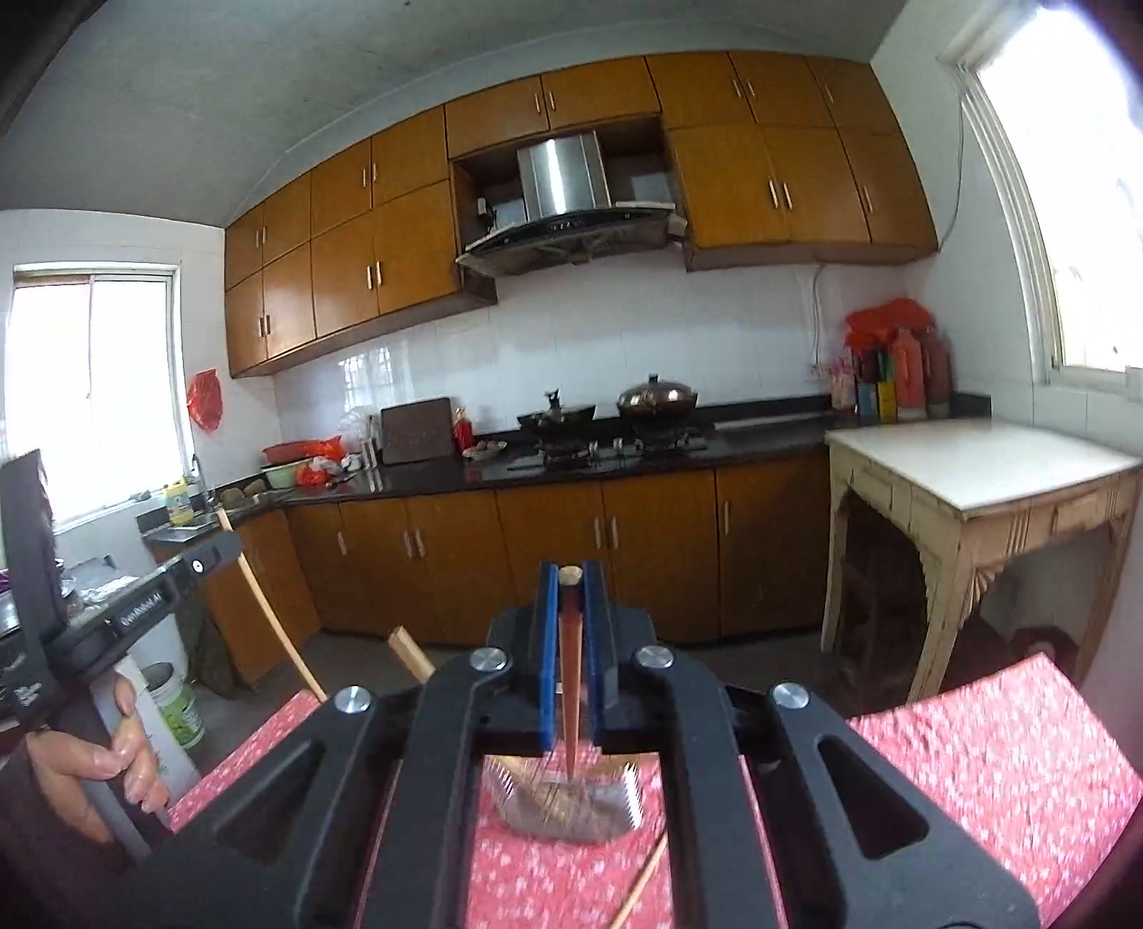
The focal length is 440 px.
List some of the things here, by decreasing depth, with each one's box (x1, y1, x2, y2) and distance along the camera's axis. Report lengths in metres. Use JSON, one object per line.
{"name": "red plastic bag", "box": [304, 436, 345, 462], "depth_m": 2.126}
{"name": "dark cutting board", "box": [381, 397, 455, 465], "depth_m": 2.061}
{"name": "red bottle", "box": [452, 407, 475, 452], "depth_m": 1.998}
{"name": "red plastic bag", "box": [296, 462, 330, 486], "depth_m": 1.988}
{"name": "red plastic bag", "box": [187, 369, 223, 432], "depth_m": 1.707}
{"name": "gas stove", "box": [506, 427, 707, 472], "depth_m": 1.618}
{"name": "metal cooking pot", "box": [517, 390, 596, 440], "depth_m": 1.578}
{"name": "metal cooking pot", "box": [617, 374, 698, 427], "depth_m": 1.528}
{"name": "red plastic bag", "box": [846, 298, 935, 349], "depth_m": 1.433}
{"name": "range hood", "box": [456, 131, 686, 277], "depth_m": 1.344}
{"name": "red bottle", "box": [890, 327, 927, 422], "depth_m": 1.263}
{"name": "red bottle", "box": [921, 327, 952, 419], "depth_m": 1.252}

